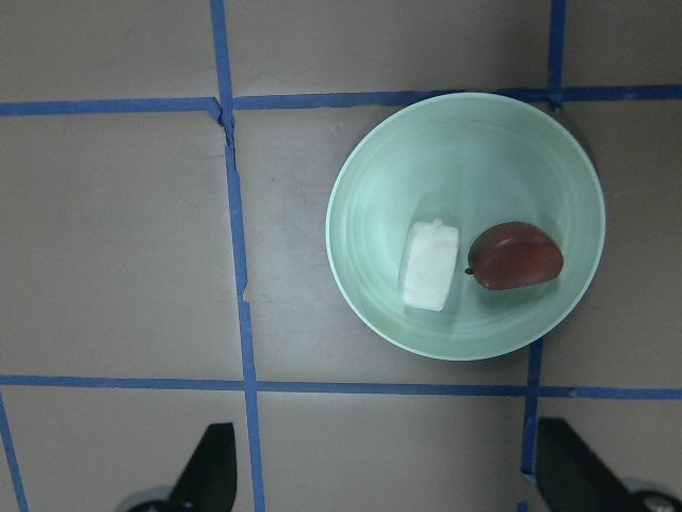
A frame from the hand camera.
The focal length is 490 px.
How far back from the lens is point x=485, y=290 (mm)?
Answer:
That's 392 millimeters.
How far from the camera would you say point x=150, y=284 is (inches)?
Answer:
Close to 16.4 inches.
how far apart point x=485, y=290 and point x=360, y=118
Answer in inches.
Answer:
Estimated: 6.5 inches.
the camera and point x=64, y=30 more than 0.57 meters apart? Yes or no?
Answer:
no
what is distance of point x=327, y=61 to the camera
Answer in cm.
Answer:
I'd estimate 36.0 centimeters.
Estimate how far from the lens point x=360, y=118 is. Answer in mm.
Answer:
Somewhere near 369 millimeters.
